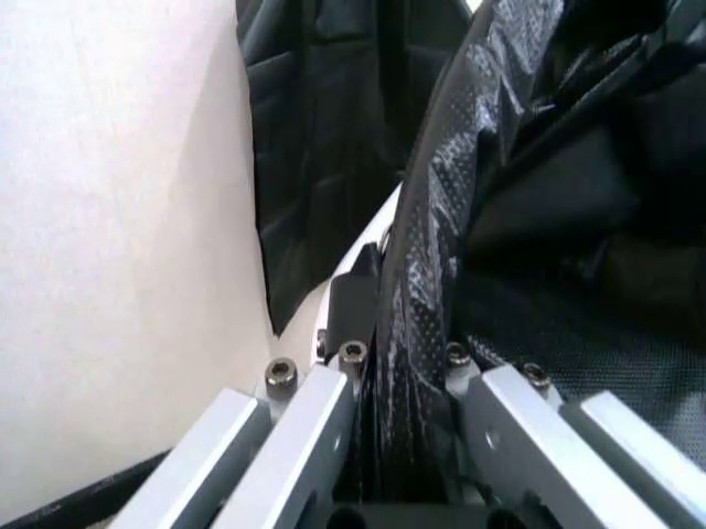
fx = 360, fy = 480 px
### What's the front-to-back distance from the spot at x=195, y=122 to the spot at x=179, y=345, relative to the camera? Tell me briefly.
It's 3.5 inches farther away.

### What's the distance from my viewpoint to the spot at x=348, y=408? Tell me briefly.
About 3.4 inches.

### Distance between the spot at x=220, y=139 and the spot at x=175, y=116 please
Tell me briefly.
About 1.8 inches.

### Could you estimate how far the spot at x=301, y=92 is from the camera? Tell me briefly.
The spot at x=301, y=92 sits about 14.0 inches away.

